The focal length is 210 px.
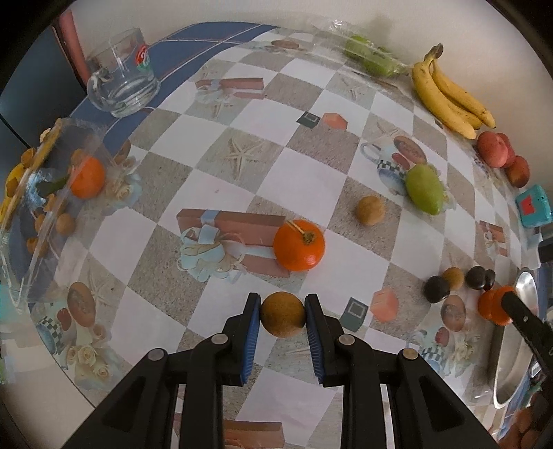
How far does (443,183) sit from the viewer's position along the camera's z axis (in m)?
0.205

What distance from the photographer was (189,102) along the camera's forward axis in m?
0.201

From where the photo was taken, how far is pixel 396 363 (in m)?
0.063

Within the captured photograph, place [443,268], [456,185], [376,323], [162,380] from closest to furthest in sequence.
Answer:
[162,380]
[376,323]
[443,268]
[456,185]

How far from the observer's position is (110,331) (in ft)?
0.439

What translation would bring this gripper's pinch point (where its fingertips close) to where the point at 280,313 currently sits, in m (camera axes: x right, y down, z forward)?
(0.000, 0.002, -0.024)

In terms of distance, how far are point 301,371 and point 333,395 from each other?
1.50 inches

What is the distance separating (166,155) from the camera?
0.180m

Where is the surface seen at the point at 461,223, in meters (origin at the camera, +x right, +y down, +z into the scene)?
(0.229, -0.025, 0.194)

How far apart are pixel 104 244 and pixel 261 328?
0.548 feet

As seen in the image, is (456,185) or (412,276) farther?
(456,185)

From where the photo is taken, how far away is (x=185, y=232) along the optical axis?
163mm

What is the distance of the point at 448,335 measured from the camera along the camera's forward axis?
15.7 cm

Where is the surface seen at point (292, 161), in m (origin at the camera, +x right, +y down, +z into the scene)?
(0.012, -0.076, 0.189)

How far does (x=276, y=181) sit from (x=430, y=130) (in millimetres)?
261

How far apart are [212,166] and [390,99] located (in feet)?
0.903

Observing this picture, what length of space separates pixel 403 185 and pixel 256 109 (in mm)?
182

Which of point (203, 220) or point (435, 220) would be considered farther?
point (435, 220)

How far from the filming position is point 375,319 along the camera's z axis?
0.516ft

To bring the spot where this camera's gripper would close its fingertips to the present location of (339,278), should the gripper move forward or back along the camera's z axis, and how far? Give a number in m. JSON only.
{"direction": "forward", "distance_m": 0.034}

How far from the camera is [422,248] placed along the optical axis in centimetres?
18.0

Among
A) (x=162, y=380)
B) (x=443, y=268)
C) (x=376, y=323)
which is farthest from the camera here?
(x=443, y=268)

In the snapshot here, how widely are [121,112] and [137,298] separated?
0.246m

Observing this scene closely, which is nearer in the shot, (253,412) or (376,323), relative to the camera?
(253,412)

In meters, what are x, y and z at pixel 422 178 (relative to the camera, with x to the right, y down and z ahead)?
(0.137, -0.062, 0.164)

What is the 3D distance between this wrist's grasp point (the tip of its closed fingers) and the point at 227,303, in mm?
46

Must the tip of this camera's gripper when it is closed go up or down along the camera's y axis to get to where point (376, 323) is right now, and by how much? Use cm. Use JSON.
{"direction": "down", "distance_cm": 3.3}
